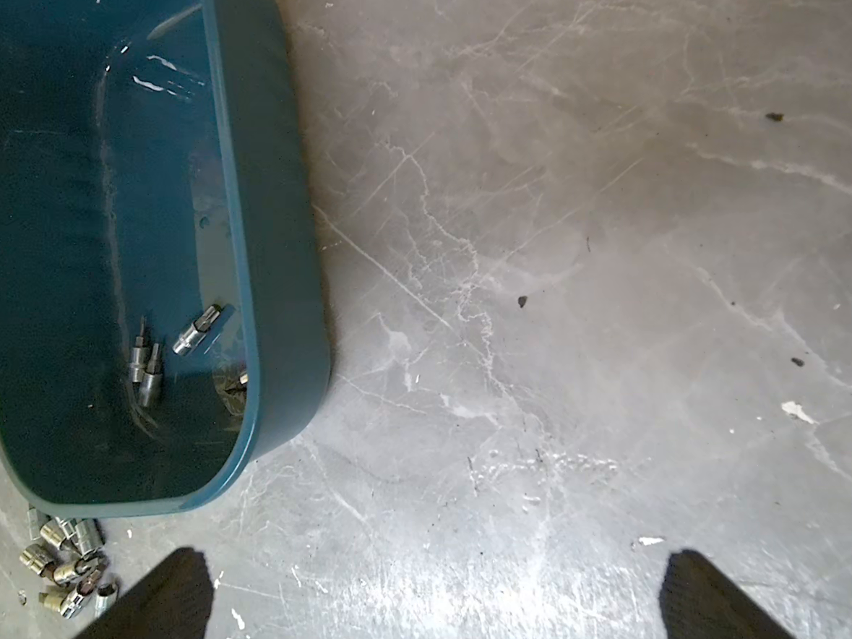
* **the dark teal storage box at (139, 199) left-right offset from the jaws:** 16.9 centimetres to the left.
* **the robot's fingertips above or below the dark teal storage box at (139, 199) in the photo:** Below.
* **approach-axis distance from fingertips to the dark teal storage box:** 21.5 centimetres.
